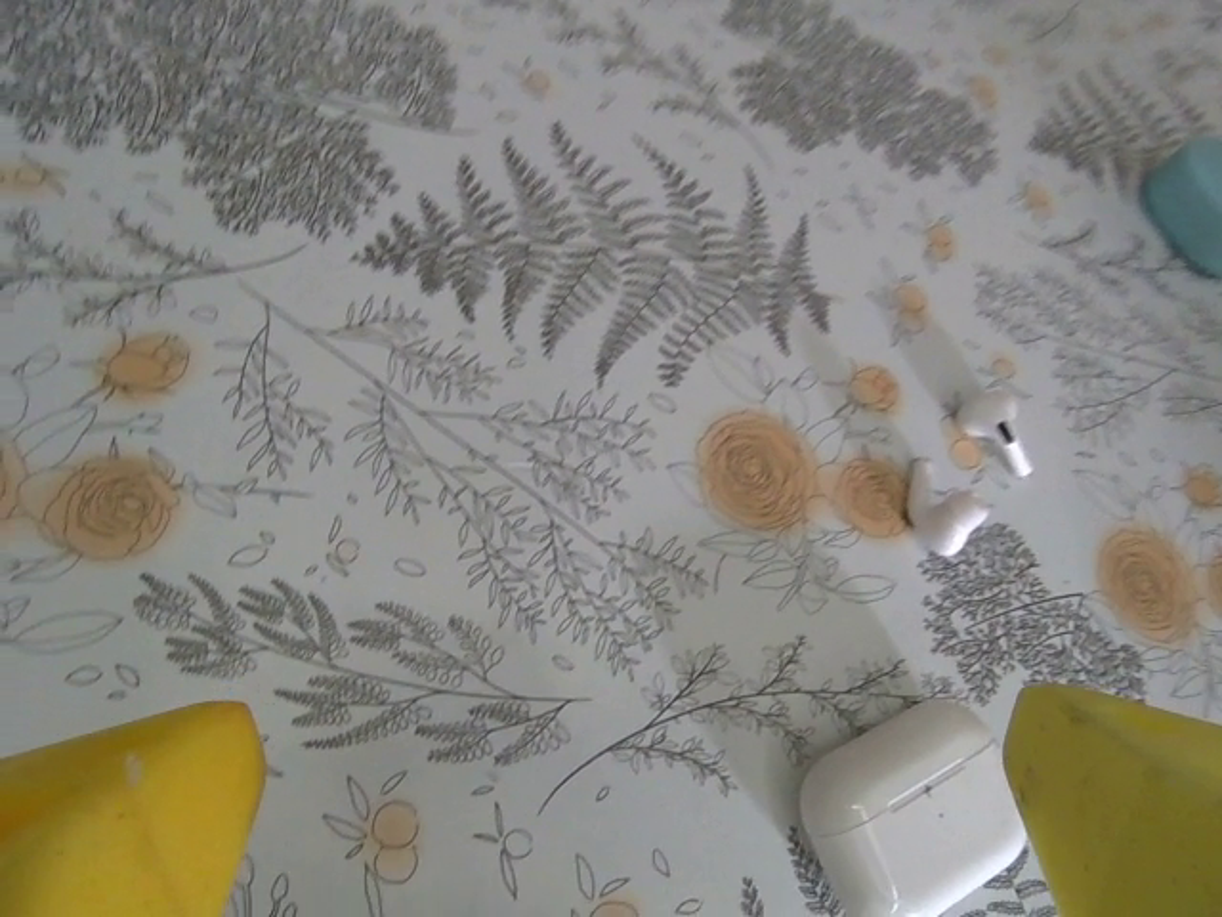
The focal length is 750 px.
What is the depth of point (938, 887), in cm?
18.0
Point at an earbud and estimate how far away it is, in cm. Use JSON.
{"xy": [944, 524], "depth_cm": 22.9}
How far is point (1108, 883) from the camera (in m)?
0.076
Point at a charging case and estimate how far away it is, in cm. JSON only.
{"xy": [909, 816], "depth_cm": 18.4}
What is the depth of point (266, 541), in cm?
19.0
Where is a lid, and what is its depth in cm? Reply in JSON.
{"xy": [871, 774], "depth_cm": 18.7}
